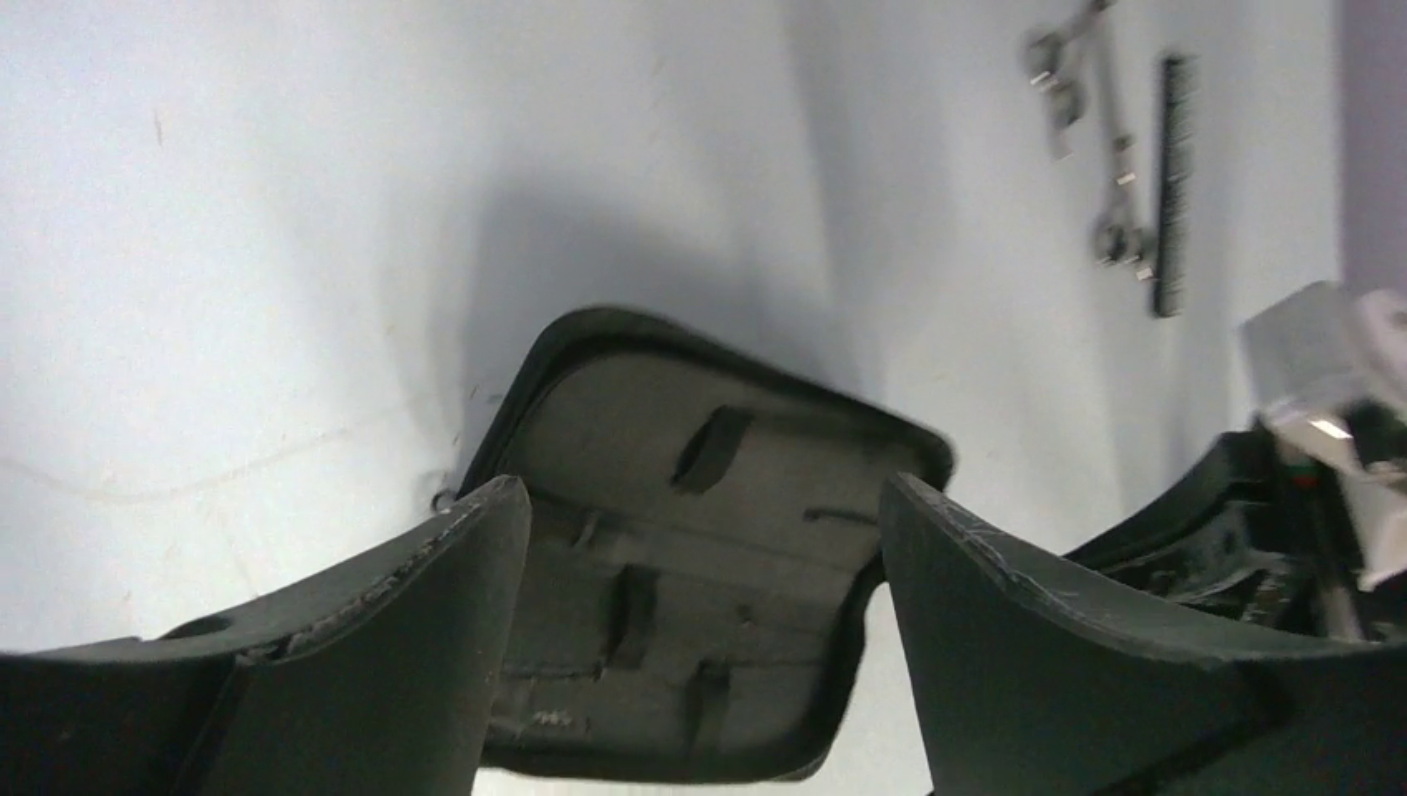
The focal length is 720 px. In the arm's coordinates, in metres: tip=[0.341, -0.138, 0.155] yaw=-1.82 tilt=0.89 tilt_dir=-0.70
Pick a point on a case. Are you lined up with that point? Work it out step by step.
Case: pixel (696, 548)
Going straight down, the gripper lands at: (535, 419)
Error right in the picture ≈ 0.073 m
Error up in the picture ≈ -0.063 m
Picture right, in the arm's axes = (cos(yaw), sin(yaw)) = (cos(-1.82), sin(-1.82)) = (-0.247, -0.969)
Picture up, in the arm's axes = (-sin(yaw), cos(yaw)) = (0.969, -0.247)
Move = error right * picture right + error up * picture up = 0.073 * (-0.247, -0.969) + (-0.063) * (0.969, -0.247) = (-0.079, -0.055) m
Target = tip + move = (0.341, -0.138) + (-0.079, -0.055) = (0.262, -0.193) m
Length of the move = sqrt((-0.079)^2 + (-0.055)^2) = 0.096 m
Lined up (within 0.02 m)? 0.096 >= 0.02, so no
